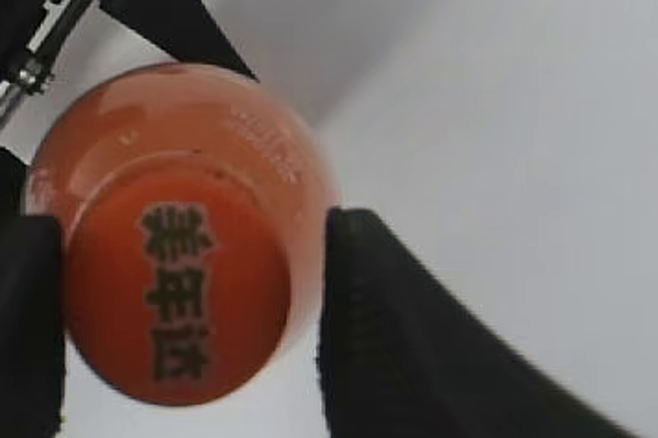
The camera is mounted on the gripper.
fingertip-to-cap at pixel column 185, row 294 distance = 0.6 centimetres
